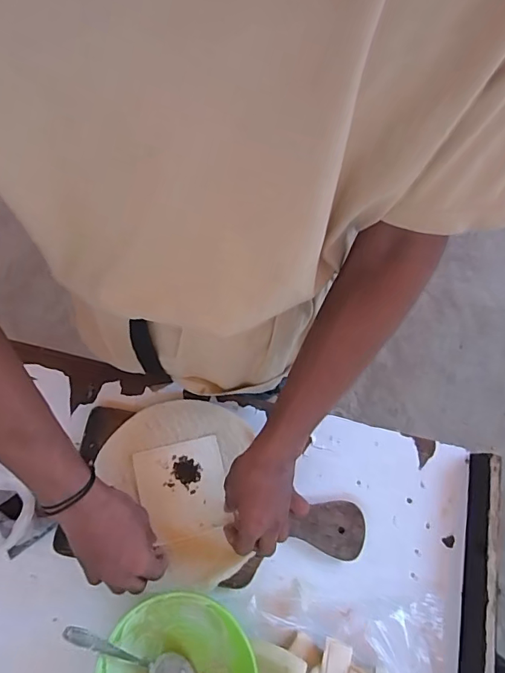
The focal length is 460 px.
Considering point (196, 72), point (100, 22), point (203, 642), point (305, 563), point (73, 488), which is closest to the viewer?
point (100, 22)

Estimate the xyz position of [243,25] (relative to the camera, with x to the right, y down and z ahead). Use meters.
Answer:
(-0.004, -0.136, 0.193)

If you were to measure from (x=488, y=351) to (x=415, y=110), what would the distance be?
4.702 ft

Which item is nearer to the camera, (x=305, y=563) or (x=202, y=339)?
(x=202, y=339)

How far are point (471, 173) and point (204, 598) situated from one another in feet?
1.522

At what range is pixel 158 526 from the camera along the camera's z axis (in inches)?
20.87

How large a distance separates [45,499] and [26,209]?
0.861 feet

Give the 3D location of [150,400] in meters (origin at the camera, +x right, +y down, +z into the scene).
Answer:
(-0.130, 0.079, 0.580)

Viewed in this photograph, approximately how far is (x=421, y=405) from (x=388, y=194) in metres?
1.205

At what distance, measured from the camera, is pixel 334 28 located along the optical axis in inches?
7.62

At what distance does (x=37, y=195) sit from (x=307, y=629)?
52.2 centimetres

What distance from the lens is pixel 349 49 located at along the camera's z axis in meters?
0.200

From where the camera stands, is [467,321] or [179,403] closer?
[179,403]

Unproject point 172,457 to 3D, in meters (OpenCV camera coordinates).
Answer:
(-0.097, 0.142, 0.554)

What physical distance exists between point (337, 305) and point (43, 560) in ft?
1.405

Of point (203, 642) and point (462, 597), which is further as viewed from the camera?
point (462, 597)

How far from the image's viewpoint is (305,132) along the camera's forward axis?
23.0 cm

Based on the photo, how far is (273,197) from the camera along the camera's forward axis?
10.41 inches

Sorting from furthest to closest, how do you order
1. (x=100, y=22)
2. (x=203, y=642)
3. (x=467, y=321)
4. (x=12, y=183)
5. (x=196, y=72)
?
(x=467, y=321), (x=203, y=642), (x=12, y=183), (x=196, y=72), (x=100, y=22)

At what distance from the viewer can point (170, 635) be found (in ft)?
1.679

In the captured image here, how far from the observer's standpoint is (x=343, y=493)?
1.920 ft

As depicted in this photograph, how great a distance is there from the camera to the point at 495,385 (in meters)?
1.474

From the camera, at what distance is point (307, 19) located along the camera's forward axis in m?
0.191
